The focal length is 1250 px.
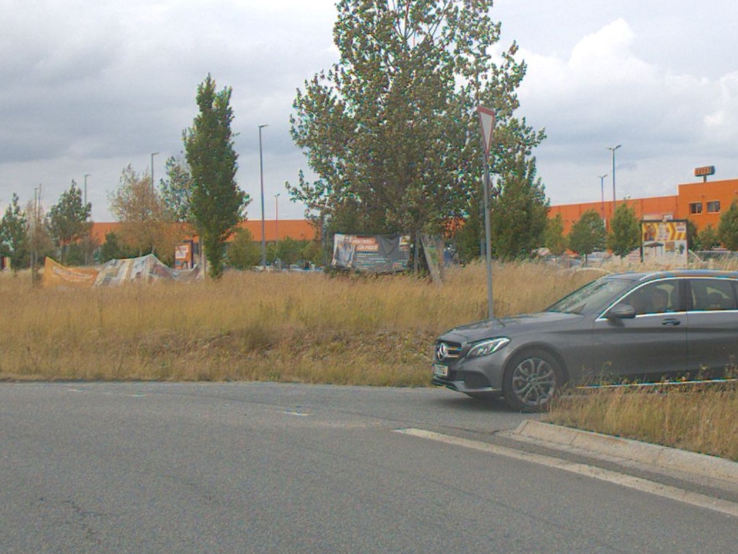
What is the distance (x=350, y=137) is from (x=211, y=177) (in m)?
9.30

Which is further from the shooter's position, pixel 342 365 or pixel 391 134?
pixel 391 134

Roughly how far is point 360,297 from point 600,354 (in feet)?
31.5

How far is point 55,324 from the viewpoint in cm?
2250

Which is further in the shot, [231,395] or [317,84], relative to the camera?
[317,84]

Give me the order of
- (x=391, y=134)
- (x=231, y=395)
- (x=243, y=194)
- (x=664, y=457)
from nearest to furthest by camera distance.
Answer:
(x=664, y=457)
(x=231, y=395)
(x=391, y=134)
(x=243, y=194)

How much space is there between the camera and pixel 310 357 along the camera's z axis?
17.3m

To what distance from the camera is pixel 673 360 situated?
1341 centimetres

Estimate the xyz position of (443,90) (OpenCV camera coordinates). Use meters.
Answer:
(2.17, -5.16, 35.98)

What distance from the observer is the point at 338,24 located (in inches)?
1333

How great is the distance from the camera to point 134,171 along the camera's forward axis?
67.9 meters

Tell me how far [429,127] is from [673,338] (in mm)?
20366

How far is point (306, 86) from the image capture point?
3451 centimetres

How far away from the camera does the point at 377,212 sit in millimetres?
34863

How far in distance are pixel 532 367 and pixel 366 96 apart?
20251 mm

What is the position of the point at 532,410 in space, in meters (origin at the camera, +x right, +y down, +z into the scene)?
(1.71, 1.33, 13.03)

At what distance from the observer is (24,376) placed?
17.7 m

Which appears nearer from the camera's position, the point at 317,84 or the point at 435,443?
the point at 435,443

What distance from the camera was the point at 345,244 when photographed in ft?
114

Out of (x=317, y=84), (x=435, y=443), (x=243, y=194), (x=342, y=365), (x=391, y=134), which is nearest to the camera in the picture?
(x=435, y=443)

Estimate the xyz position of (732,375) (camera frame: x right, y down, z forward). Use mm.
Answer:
(3272, 840, 11124)

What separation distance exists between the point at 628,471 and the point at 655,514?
1517mm

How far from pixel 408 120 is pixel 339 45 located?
2.81 m
